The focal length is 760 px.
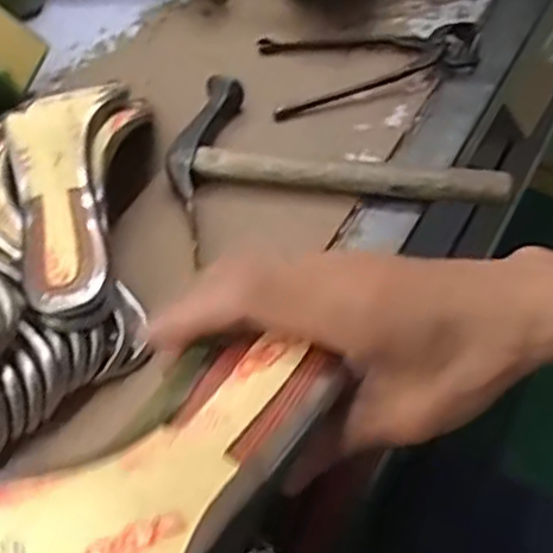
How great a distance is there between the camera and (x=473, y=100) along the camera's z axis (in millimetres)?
555

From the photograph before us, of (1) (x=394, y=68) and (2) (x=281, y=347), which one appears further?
(1) (x=394, y=68)

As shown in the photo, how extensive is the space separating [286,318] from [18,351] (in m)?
0.203

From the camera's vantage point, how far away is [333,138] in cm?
55.8

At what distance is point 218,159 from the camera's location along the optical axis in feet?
1.680

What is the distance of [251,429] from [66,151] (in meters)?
0.281

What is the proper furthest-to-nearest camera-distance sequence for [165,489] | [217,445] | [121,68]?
[121,68] → [217,445] → [165,489]

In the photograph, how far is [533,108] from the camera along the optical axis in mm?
1144

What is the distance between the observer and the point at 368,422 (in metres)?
0.284

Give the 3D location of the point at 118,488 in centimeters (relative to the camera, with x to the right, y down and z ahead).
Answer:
(-4.2, 5.6, 20.5)

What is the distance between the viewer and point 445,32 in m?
0.584

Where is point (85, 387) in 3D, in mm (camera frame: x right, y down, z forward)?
(-109, 62, 436)

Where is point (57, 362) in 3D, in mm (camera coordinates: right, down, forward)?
(-118, 45, 413)

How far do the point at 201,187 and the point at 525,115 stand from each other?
0.798 metres

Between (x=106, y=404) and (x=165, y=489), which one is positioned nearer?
(x=165, y=489)

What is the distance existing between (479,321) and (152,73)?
1.341ft

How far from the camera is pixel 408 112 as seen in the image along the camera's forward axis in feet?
1.810

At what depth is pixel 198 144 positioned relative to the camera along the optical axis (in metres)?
0.520

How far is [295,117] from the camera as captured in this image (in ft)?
1.832

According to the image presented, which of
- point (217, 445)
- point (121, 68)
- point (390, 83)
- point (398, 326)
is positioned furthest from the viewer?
point (121, 68)

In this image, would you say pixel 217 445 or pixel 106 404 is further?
pixel 106 404

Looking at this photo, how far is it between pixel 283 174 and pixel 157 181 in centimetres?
8.7

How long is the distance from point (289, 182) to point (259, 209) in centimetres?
2.7
